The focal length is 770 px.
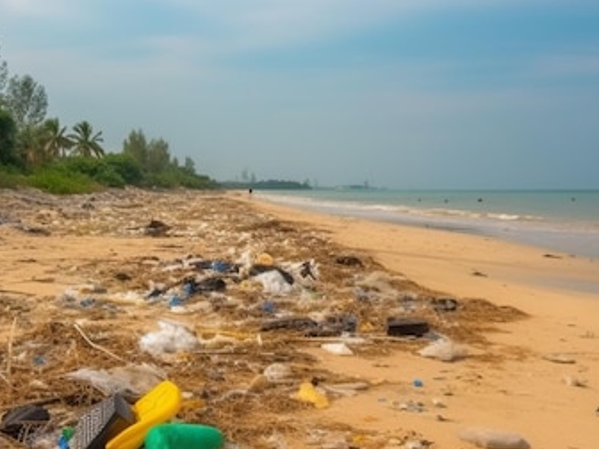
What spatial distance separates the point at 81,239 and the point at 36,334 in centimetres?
921

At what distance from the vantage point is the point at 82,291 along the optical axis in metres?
7.61

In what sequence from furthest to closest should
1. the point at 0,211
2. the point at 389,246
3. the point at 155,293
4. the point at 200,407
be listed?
the point at 0,211 → the point at 389,246 → the point at 155,293 → the point at 200,407

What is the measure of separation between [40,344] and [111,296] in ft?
7.72

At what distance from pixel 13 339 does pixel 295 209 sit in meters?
36.6

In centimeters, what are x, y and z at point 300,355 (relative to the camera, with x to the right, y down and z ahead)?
(1, 93, 540)

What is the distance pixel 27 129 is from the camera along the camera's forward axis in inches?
2201

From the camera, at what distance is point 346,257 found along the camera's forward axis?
1163cm

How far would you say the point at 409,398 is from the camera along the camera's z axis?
4.58 metres

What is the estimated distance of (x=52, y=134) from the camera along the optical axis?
61.7m

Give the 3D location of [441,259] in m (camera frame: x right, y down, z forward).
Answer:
(2.72, 0.67, 14.63)

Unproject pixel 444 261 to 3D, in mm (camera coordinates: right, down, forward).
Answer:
(2732, 691, 14311)

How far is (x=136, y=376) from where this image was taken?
4.28 meters

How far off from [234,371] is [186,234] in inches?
488

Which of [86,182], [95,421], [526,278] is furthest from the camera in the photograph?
[86,182]

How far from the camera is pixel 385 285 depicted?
29.5 feet

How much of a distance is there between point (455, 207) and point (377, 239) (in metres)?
36.9

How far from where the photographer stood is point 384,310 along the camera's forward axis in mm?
7459

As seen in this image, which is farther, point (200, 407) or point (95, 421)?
point (200, 407)

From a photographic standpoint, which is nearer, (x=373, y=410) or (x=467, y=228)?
(x=373, y=410)

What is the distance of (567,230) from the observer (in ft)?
88.7

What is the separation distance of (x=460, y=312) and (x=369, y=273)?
2308 millimetres

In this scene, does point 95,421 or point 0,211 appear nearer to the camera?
point 95,421
